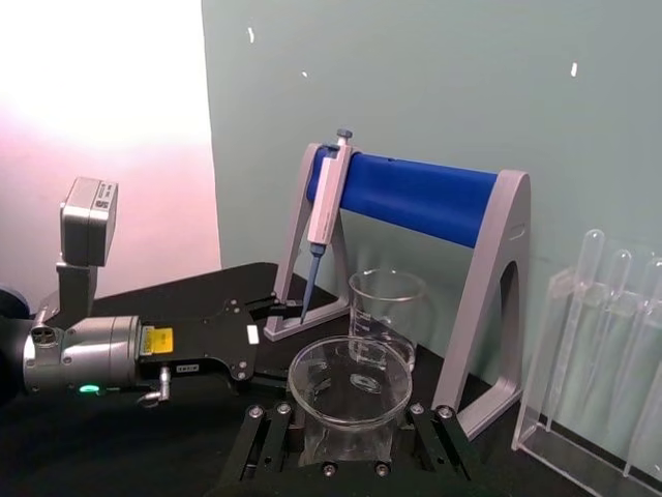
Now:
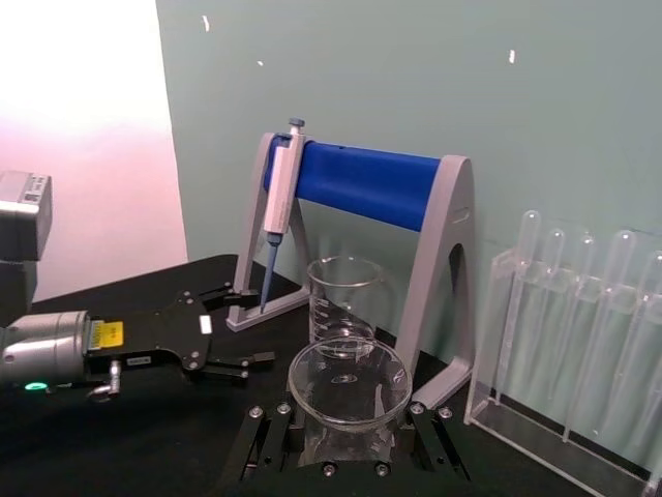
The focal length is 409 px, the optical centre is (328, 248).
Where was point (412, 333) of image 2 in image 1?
[461, 353]
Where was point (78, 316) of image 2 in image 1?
[131, 321]
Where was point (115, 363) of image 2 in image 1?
[165, 370]
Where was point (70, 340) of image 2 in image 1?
[124, 344]
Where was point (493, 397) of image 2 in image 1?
[543, 423]
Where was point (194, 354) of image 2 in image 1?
[242, 364]
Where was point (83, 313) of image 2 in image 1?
[135, 318]
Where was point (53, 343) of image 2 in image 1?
[108, 347]
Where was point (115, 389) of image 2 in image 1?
[165, 396]
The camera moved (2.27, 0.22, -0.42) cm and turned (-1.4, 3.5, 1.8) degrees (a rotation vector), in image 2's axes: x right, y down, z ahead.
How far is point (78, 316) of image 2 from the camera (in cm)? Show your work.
Match in image 1: (131, 321)
Lens distortion: small
With the camera's turn undone = (131, 321) rotated by (1.4, -3.5, -1.8) degrees = (103, 320)
Disparity in x = 103 - 78 = 25 px
Pixels from centre = 103 - 328 = -225 px
Depth = (focal length · move right - pixels from centre · move ahead) / disparity = (409 · 2.27 - (-225) · (-0.42)) / 25 = (928.43 - 94.5) / 25 = 833.93 / 25 = 33.4 cm
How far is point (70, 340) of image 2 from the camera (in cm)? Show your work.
Match in image 1: (124, 344)
Lens distortion: small
With the camera's turn undone = (124, 344) rotated by (1.4, -3.5, -1.8) degrees = (96, 343)
Disparity in x = 96 - 70 = 26 px
Pixels from centre = 96 - 328 = -232 px
Depth = (focal length · move right - pixels from centre · move ahead) / disparity = (409 · 2.27 - (-232) · (-0.42)) / 26 = (928.43 - 97.44) / 26 = 830.99 / 26 = 32.0 cm
